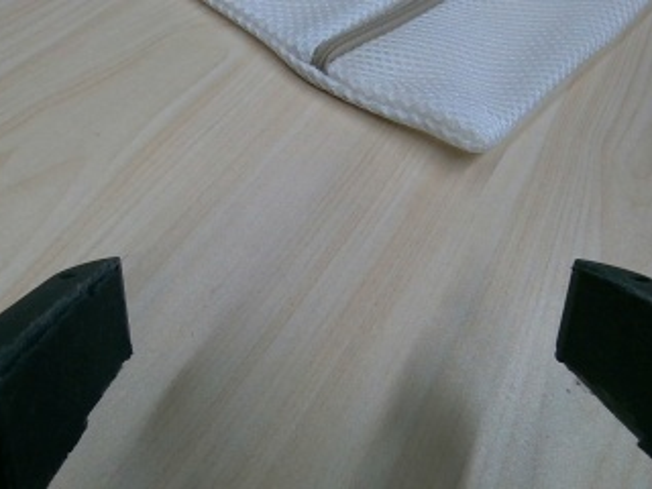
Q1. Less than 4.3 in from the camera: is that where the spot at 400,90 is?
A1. no

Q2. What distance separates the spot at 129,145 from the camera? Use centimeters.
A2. Estimated at 14.9 cm.

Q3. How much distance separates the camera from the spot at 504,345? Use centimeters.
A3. 12.7 cm.

